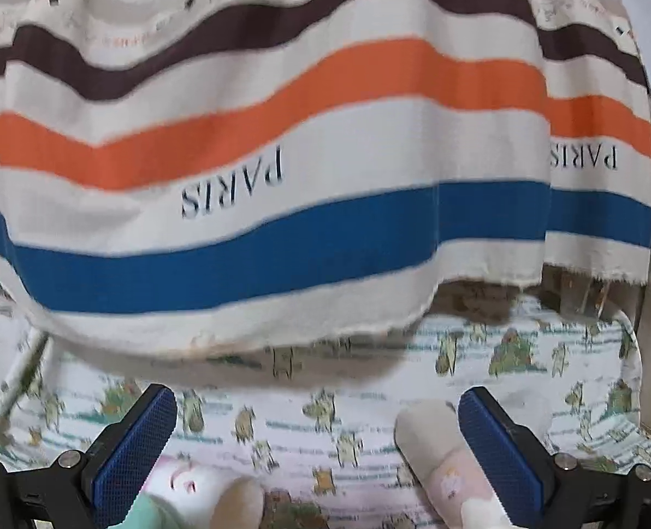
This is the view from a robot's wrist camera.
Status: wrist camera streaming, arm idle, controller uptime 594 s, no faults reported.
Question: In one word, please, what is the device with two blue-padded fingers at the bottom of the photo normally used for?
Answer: Gripping

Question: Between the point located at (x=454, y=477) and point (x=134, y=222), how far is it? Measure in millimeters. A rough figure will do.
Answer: About 390 mm.

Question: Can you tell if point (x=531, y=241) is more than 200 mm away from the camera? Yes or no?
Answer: Yes.

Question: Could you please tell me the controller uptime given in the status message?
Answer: 594 s

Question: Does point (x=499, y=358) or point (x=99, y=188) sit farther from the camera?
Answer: Point (x=499, y=358).

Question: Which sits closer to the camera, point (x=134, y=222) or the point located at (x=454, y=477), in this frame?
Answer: The point located at (x=454, y=477).

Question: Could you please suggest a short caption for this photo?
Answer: Striped cloth above animal-print fabric

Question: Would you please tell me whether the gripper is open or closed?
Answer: It is open

